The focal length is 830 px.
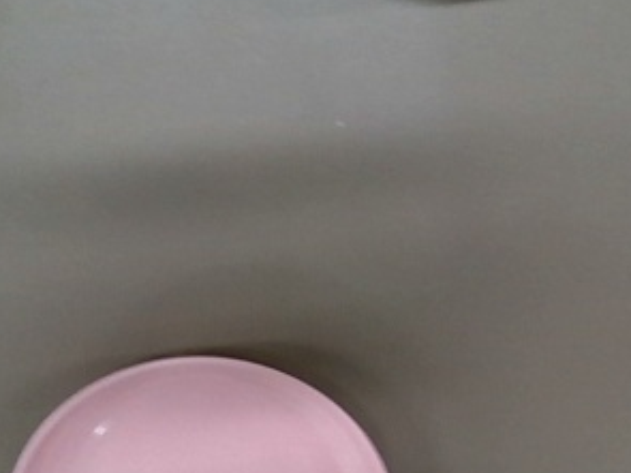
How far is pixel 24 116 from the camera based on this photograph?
387 mm

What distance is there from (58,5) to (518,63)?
0.704ft

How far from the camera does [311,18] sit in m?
0.387

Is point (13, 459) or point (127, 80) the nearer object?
point (127, 80)

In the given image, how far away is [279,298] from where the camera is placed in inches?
16.42

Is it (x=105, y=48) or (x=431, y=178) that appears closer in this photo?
(x=105, y=48)

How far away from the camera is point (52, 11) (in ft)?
1.239

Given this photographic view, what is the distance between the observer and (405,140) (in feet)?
1.323

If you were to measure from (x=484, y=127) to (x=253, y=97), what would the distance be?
112 millimetres

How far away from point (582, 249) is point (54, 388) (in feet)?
0.914

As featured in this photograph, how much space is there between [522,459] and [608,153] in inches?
6.66

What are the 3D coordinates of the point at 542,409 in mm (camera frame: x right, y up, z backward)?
(121, -93, -441)

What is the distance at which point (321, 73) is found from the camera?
0.393 metres

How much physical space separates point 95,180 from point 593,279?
0.254 m

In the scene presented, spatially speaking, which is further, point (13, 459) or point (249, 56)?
point (13, 459)

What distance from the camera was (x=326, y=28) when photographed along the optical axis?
389 millimetres

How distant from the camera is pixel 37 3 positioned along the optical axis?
0.377 m

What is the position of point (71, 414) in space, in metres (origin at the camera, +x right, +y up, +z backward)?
(-0.121, -0.088, -0.406)

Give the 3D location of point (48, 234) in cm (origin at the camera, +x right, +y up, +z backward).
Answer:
(-13.0, 0.1, -40.1)

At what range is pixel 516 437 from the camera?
44.4 cm

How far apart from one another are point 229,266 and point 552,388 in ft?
0.601
